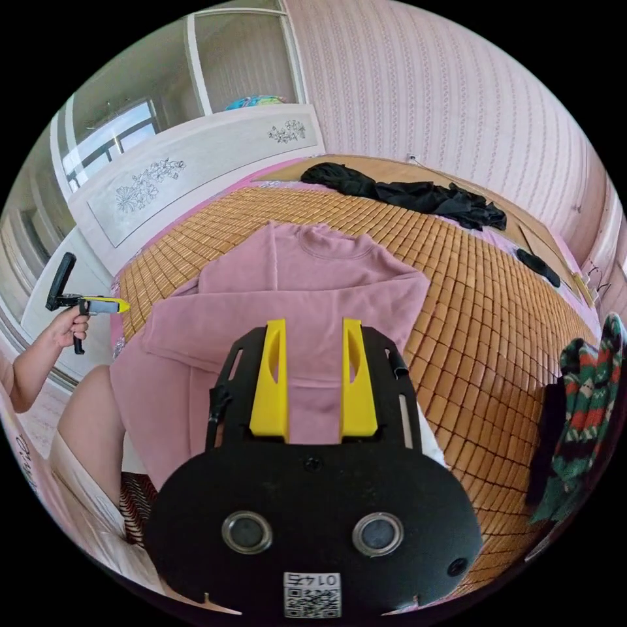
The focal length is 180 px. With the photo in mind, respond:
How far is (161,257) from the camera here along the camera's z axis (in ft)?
1.759

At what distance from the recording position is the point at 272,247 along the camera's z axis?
0.386m

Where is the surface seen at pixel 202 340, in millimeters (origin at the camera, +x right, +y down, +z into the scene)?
(-199, 35, 288)

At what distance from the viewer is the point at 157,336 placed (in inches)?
11.88

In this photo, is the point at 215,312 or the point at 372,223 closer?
the point at 215,312

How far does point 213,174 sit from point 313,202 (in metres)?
0.789

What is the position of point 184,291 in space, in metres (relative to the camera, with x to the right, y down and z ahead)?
(-0.297, -0.066, 0.355)

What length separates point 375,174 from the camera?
0.772 metres

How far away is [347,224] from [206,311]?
16.35 inches

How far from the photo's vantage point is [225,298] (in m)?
0.323

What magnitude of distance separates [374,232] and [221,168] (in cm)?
107.6

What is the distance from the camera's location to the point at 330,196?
599mm

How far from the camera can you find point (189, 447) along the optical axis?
0.643 feet

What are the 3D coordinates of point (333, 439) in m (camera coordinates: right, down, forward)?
(0.023, 0.149, 0.201)

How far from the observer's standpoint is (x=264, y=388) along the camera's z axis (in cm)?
7.2

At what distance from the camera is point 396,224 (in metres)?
0.450

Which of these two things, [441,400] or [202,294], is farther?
[202,294]

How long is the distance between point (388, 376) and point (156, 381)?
1.245ft

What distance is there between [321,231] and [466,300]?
352mm

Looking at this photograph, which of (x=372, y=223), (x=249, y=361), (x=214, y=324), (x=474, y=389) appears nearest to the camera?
(x=249, y=361)

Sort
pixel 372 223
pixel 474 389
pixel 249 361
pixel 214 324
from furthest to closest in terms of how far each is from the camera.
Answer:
pixel 372 223 → pixel 214 324 → pixel 474 389 → pixel 249 361

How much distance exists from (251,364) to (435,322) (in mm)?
303

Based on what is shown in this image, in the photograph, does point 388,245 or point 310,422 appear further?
point 388,245
